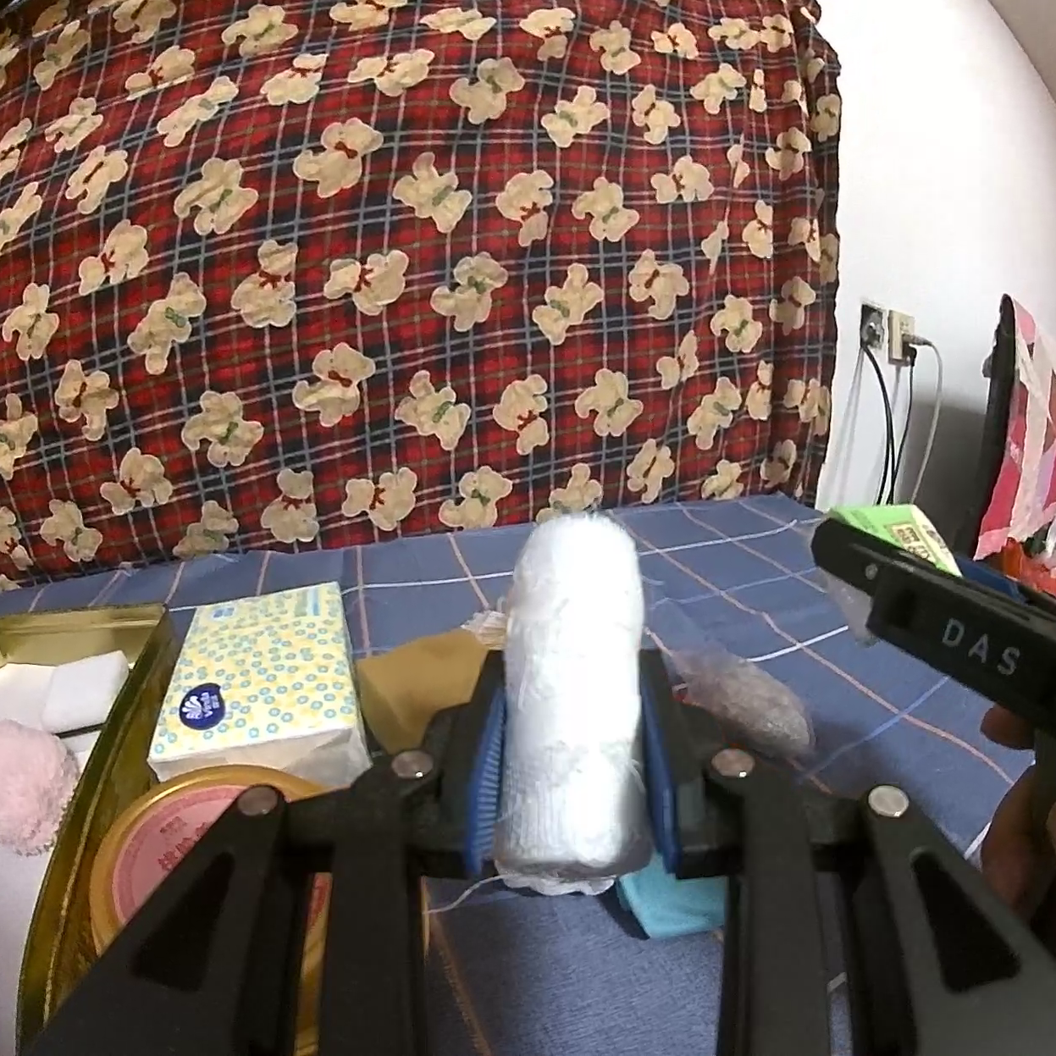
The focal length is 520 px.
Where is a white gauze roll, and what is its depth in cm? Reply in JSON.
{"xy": [576, 814], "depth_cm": 7.8}
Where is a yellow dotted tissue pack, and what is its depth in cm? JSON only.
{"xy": [260, 688], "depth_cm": 17.7}
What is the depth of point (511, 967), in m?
0.12
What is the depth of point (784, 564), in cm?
45.2
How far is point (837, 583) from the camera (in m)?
0.16
